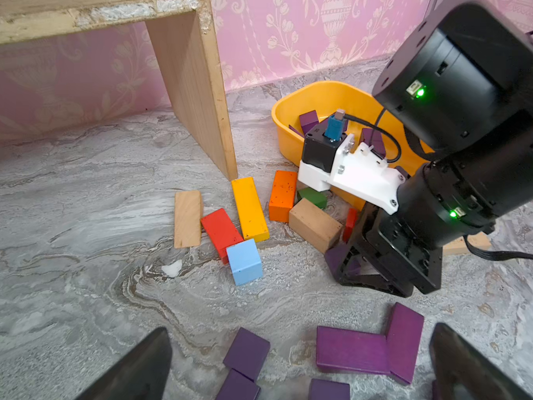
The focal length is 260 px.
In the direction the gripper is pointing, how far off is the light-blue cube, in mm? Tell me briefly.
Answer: Roughly 152 mm ahead of the tips.
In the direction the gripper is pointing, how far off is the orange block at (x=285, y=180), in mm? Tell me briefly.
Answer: Roughly 249 mm ahead of the tips.
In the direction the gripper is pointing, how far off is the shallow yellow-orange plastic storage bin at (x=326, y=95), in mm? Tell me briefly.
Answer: Roughly 414 mm ahead of the tips.
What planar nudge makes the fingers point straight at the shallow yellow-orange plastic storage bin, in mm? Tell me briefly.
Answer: 43 mm right and 13 mm up should do it.
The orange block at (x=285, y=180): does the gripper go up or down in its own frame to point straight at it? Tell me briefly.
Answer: You'd move down.
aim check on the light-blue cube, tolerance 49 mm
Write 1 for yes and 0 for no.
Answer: 0
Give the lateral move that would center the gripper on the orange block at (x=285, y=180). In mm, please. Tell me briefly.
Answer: Looks like 22 mm left.
